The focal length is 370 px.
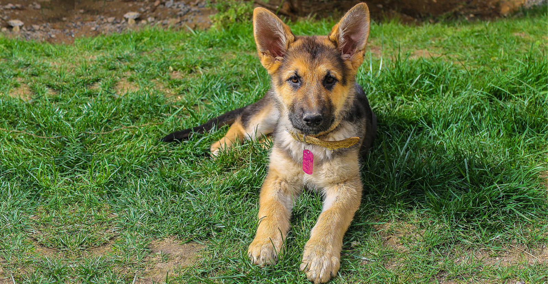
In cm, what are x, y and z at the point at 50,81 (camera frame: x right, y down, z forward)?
(-309, -84, 514)

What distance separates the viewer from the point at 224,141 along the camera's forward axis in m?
3.97

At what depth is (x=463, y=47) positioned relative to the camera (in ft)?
19.4

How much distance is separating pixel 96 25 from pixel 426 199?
6878 mm

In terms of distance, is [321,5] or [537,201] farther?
[321,5]

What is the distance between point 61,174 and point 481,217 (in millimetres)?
3814

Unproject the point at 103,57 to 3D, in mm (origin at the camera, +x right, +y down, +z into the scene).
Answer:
(-2639, -1307, 5762)

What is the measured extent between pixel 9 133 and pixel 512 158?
5.15 m

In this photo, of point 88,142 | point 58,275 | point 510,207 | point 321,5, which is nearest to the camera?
point 58,275

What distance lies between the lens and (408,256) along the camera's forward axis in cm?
276

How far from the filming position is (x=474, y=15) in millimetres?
9555

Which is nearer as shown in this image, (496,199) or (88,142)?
(496,199)

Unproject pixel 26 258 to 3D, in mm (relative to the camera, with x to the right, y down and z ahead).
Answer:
(-1773, 839, 2670)

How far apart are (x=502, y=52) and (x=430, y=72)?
1.55 meters

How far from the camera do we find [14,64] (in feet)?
18.3

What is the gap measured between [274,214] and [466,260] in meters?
1.46

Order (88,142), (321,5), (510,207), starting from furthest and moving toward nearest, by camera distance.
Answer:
(321,5), (88,142), (510,207)

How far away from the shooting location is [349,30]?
10.3ft

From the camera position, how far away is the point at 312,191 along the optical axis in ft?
11.0

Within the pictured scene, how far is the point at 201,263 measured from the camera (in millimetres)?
2695

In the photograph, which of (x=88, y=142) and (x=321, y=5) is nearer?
(x=88, y=142)

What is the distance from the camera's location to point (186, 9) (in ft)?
24.8

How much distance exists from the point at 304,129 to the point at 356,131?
2.15ft
